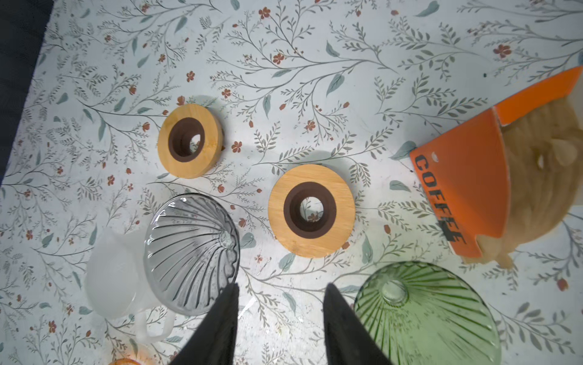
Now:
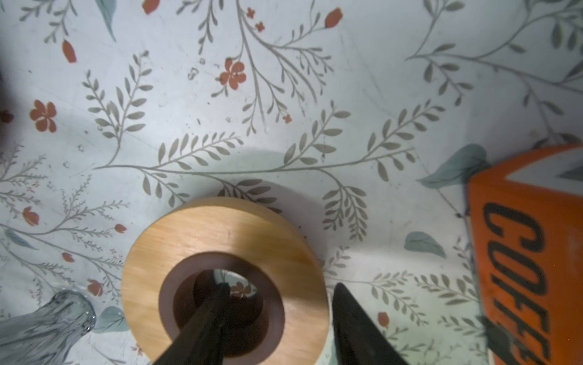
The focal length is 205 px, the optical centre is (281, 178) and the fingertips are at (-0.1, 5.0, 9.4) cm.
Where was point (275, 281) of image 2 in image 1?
[331, 192]
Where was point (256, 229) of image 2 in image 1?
[323, 171]
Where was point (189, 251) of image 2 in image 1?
[297, 182]
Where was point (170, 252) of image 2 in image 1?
[290, 184]
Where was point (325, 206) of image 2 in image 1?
[350, 172]
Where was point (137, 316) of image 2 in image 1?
[273, 214]
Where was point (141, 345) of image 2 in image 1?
[273, 230]
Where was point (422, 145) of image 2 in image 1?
[388, 143]
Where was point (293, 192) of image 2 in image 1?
[335, 167]
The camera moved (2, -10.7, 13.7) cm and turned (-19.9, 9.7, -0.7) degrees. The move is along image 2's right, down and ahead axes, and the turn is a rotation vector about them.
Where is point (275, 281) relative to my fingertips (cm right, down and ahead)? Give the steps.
Match in image 1: (331, 192)
Lens distortion: small
Corrected for the turn = (331, 192) rotated by (19.9, -9.7, 0.7) degrees = (296, 120)
Disparity in y = 120 − 281 = -161 px
Pixels from centre = 120 − 178 = -58 px
Depth = (focal length × move down − pixels from centre × move ahead) / disparity = (205 × (-10.7) − (-58) × 13.7) / (-161) = (-2193.5 − (-794.6)) / (-161) = -1398.9 / (-161) = 8.7 cm
Right of the camera ≈ -0.3 cm
Down from the camera ≈ 4.1 cm
From the fingertips = (right, down, depth) − fingertips = (-0.3, 4.1, 8.7) − (-0.1, 5.0, 9.4) = (-0.2, -0.9, -0.7) cm
Is that point where the fingertips would close? maybe
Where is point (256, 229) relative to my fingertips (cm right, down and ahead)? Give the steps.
Match in image 1: (323, 171)
Lens distortion: small
Corrected for the turn = (323, 171) rotated by (19.9, -9.7, 0.7) degrees = (290, 97)
Disparity in y = 97 − 229 = -132 px
Pixels from centre = 97 − 178 = -81 px
Depth = (focal length × move down − pixels from centre × move ahead) / disparity = (205 × (-10.7) − (-81) × 13.7) / (-132) = (-2193.5 − (-1109.7)) / (-132) = -1083.8 / (-132) = 8.2 cm
Right of the camera = (x − centre x) × depth / focal length = (256 − 281) × 8.2 / 205 = -1.0 cm
Down from the camera = (y − centre y) × depth / focal length = (229 − 178) × 8.2 / 205 = 2.0 cm
From the fingertips = (right, down, depth) − fingertips = (-1.0, 2.0, 8.2) − (-0.1, 5.0, 9.4) = (-0.9, -3.0, -1.2) cm
Is that point where the fingertips would close? no
